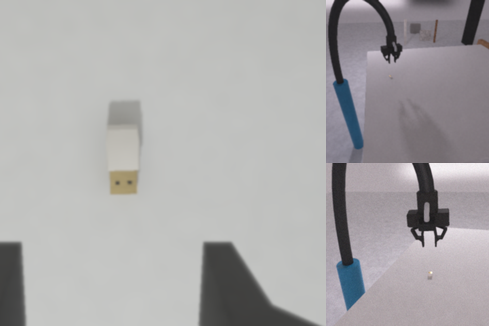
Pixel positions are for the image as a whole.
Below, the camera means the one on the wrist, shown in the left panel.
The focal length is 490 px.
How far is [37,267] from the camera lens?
9.27 inches

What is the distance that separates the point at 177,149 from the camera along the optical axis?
0.219 metres

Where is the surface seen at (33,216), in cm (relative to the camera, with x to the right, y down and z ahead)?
(-5.9, 2.5, 22.5)

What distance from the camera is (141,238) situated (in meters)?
0.235

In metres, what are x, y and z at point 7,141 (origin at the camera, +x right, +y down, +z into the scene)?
(-0.068, -0.009, 0.210)

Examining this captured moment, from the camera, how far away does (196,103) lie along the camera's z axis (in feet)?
0.695

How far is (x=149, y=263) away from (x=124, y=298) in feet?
0.076

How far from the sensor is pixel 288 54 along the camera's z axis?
208mm

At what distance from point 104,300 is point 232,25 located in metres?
0.143

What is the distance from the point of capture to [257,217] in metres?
0.236

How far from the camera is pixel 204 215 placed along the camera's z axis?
9.17 inches

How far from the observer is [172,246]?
0.238 metres
